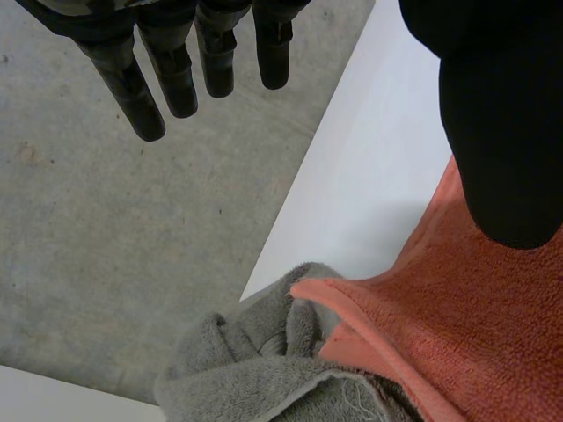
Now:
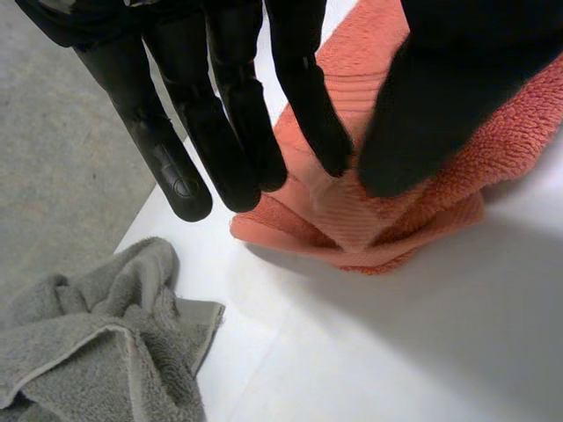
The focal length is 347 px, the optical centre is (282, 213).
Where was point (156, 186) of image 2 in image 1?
[279, 214]
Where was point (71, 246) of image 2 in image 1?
[206, 285]
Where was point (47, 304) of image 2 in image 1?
[216, 346]
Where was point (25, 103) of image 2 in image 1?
[156, 150]
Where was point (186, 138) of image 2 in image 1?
[303, 160]
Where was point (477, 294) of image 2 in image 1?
out of view
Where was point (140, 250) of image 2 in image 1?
[297, 278]
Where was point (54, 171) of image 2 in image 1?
[185, 211]
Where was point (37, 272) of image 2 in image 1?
[178, 313]
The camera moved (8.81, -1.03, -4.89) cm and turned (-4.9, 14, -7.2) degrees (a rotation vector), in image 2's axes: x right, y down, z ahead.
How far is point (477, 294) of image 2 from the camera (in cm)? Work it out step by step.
In image 1: out of view, so can't triangulate
Estimated depth: about 14.9 cm
